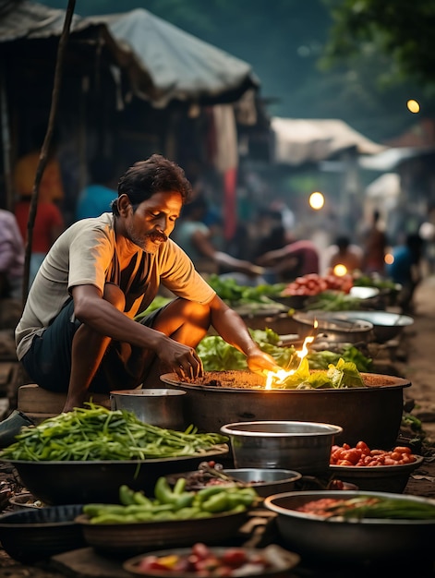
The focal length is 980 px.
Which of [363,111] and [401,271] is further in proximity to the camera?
[363,111]

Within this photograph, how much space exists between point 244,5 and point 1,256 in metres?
46.8

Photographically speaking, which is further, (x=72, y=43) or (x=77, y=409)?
(x=72, y=43)

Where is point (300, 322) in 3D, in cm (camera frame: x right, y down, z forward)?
(70, 28, 827)

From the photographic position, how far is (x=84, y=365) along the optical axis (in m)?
5.14

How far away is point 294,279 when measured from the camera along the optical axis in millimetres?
14328

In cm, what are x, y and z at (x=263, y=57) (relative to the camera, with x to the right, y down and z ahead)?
(269, -1350, 5722)

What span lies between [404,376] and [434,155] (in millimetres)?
27232

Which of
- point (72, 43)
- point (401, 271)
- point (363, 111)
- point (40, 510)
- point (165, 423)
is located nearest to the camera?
point (40, 510)

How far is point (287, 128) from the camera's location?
25.7 m

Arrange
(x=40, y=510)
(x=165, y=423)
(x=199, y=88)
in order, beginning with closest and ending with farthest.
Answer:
1. (x=40, y=510)
2. (x=165, y=423)
3. (x=199, y=88)

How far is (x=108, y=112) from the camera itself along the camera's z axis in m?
13.2

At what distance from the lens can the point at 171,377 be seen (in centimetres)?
542

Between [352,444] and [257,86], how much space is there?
9.50 m

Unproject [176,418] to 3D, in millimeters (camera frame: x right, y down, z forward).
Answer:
(-202, 645, 4871)

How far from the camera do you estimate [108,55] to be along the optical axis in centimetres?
1073

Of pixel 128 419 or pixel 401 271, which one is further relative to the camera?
pixel 401 271

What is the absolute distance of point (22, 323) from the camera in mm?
5703

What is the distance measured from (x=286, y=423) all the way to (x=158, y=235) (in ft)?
4.57

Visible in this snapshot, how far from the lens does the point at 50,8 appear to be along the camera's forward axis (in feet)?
33.7

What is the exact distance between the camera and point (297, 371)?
534cm

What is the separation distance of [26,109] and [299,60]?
48.9 metres

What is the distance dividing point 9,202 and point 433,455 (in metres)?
5.79
